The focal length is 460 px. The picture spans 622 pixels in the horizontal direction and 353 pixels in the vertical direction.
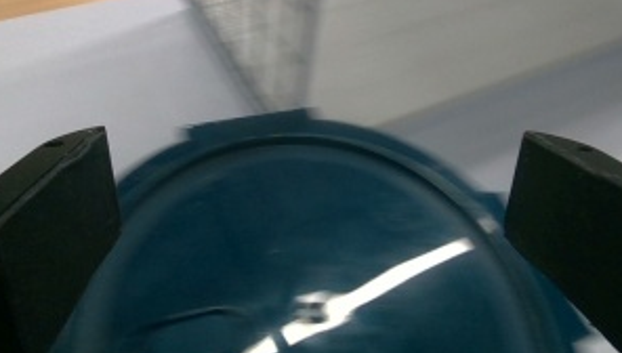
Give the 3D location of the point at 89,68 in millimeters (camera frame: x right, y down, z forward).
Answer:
(-135, -66, 267)

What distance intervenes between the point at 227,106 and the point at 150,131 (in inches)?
1.82

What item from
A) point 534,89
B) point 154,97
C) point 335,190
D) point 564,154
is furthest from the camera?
point 534,89

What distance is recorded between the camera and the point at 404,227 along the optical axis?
0.146 metres

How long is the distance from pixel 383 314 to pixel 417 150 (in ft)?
0.200

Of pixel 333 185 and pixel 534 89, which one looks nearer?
pixel 333 185

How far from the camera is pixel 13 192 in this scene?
0.222 ft

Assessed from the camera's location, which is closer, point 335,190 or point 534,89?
point 335,190

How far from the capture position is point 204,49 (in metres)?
0.288

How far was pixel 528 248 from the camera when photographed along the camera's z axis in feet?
0.319

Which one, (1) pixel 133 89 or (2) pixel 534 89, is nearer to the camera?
(1) pixel 133 89

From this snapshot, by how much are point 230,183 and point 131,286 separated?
0.144ft

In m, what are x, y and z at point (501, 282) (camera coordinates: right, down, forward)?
(0.054, 0.030, 0.135)

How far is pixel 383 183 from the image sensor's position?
6.08 inches

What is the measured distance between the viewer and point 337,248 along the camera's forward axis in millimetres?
139

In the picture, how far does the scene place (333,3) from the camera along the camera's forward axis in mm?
311

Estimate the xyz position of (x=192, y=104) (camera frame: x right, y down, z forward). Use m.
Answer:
(-0.069, -0.042, 0.259)

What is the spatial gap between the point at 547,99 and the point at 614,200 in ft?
0.806

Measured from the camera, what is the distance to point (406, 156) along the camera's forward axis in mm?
162

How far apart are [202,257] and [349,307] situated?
0.044 meters

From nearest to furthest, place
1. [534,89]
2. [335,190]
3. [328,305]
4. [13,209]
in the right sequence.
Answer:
1. [13,209]
2. [328,305]
3. [335,190]
4. [534,89]

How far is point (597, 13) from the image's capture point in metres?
0.338

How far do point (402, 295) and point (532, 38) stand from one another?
249 millimetres
